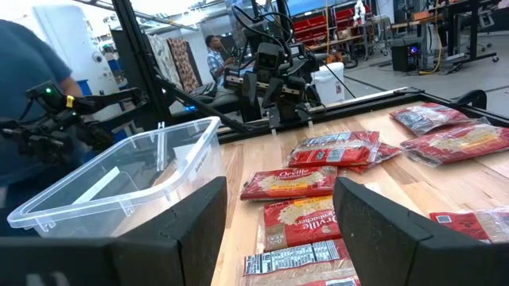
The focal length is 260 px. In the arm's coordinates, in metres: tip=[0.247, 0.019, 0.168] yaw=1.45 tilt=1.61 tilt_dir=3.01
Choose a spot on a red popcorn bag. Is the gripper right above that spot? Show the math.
Red popcorn bag: at (303, 182)
Where the gripper would land: below the image
Error right in the image ≈ 0.027 m
Error up in the image ≈ 0.271 m
Image right, in the arm's axes = (cos(yaw), sin(yaw)) = (cos(1.45), sin(1.45)) = (0.121, 0.993)
Image up, in the arm's axes = (-sin(yaw), cos(yaw)) = (-0.993, 0.121)
Move = error right × image right + error up × image up = 0.027 × (0.121, 0.993) + 0.271 × (-0.993, 0.121) = (-0.266, 0.060) m
New position = tip + move = (0.247, 0.019) + (-0.266, 0.060) = (-0.019, 0.079) m
Length of the move = √((-0.266)² + 0.060²) = 0.273 m
Lined up (within 0.02 m)? 0.273 ≥ 0.02, so no
